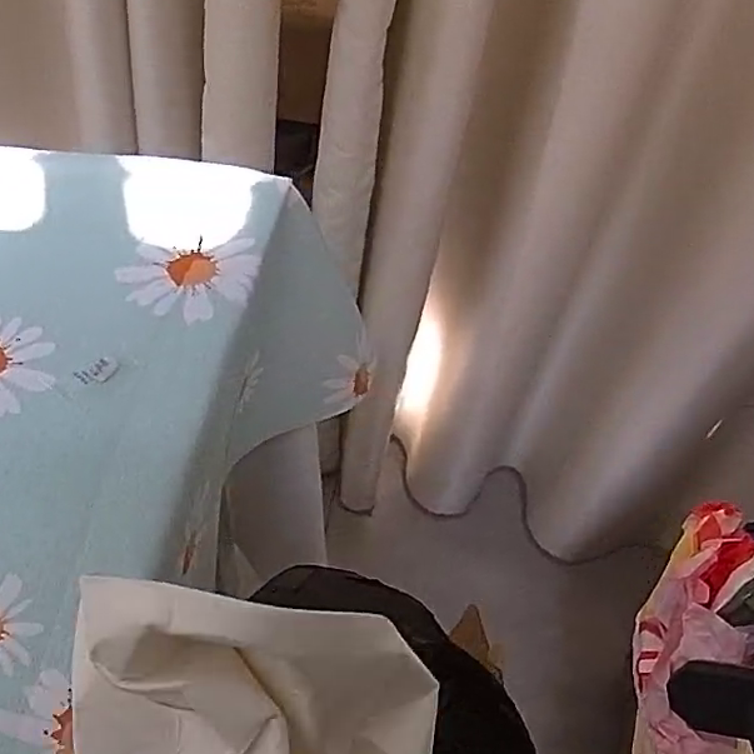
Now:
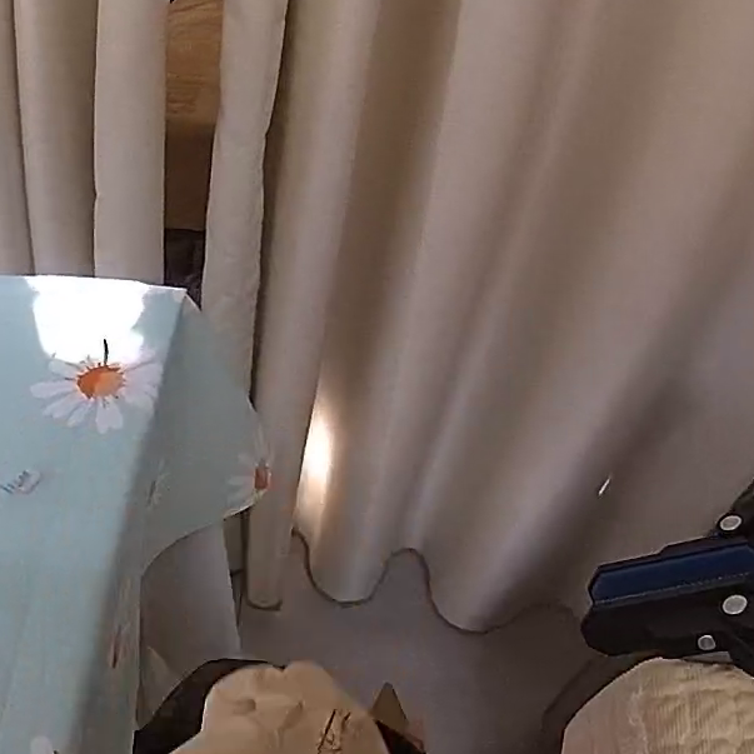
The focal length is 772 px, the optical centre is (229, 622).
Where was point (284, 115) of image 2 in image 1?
[407, 12]
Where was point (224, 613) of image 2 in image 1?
[312, 514]
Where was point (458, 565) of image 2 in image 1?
[557, 492]
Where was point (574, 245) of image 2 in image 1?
[704, 179]
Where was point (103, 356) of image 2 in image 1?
[196, 244]
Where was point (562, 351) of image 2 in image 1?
[682, 286]
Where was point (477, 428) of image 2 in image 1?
[588, 354]
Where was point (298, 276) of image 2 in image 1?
[414, 179]
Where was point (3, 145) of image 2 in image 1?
[107, 26]
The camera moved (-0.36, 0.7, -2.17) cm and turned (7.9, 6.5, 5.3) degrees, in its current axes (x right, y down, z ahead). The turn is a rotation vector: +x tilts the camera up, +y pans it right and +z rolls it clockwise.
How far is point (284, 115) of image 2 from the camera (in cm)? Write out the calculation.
Match in image 1: (407, 12)
Lens distortion: too large to triangulate
Depth: about 56.5 cm
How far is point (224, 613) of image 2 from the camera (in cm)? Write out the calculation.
Match in image 1: (312, 514)
Lens distortion: small
Corrected for the turn = (312, 514) rotated by (-7.9, -6.5, -5.3) degrees = (218, 618)
Parallax in x = 218 - 224 = -6 px, too small to triangulate
Depth: about 64.1 cm
